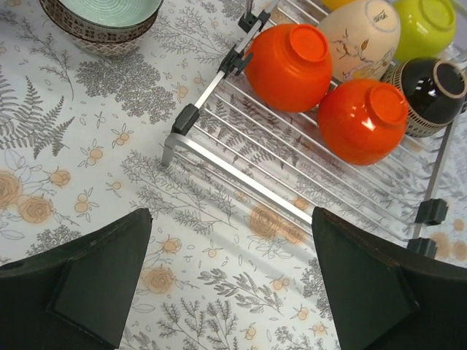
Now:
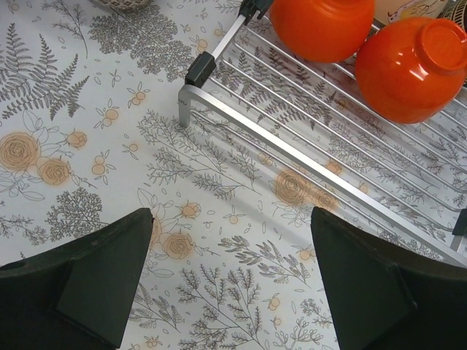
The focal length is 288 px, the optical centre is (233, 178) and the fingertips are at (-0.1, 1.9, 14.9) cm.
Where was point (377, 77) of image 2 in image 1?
[336, 125]
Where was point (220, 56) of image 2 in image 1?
[201, 106]
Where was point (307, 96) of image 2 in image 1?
[277, 139]
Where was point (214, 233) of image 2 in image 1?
[194, 267]
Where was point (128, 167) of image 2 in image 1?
[111, 204]
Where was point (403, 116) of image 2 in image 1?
[359, 158]
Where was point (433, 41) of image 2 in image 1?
[378, 101]
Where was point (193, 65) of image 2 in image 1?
[179, 116]
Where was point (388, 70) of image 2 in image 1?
[345, 120]
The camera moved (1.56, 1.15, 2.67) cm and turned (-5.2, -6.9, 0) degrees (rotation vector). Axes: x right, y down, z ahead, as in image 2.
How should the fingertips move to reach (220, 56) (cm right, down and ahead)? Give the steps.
In image 1: (201, 106)
Lens distortion: small
Without the rotation = (201, 106) rotated by (5.2, 6.9, 0) degrees = (235, 78)
Shift in y = 78 - 56 = 22 px
Pixels from centre = 78 - 178 = -100 px
Depth = (focal length · move down - pixels from centre · move ahead) / shift = (288 · 1.15 - (-100) · 2.67) / 22 = (331.2 - (-267)) / 22 = 598.2 / 22 = 27.2 cm
Right of the camera = (x - centre x) · depth / focal length = (220 - 233) · 27.2 / 288 = -1.2 cm
Down from the camera = (y - centre y) · depth / focal length = (56 - 178) · 27.2 / 288 = -11.5 cm
Offset = (right, down, depth) - fingertips = (-1.2, -11.5, 27.2) - (-0.1, 1.9, 14.9) = (-1.1, -13.4, 12.3) cm
Between the fingers? no
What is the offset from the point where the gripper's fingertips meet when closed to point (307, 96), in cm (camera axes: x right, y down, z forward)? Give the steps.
In image 1: (277, 139)
Lens distortion: small
Without the rotation = (277, 139) rotated by (5.2, 6.9, 0) degrees = (314, 111)
Shift in y = 111 - 96 = 15 px
Pixels from centre = 111 - 178 = -67 px
Depth = (focal length · move down - pixels from centre · move ahead) / shift = (288 · 1.15 - (-67) · 2.67) / 15 = (331.2 - (-178.89)) / 15 = 510.09 / 15 = 34.0 cm
Right of the camera = (x - centre x) · depth / focal length = (307 - 233) · 34.0 / 288 = 8.7 cm
Down from the camera = (y - centre y) · depth / focal length = (96 - 178) · 34.0 / 288 = -9.7 cm
Offset = (right, down, depth) - fingertips = (8.7, -9.7, 34.0) - (-0.1, 1.9, 14.9) = (8.8, -11.6, 19.1) cm
Between the fingers? no
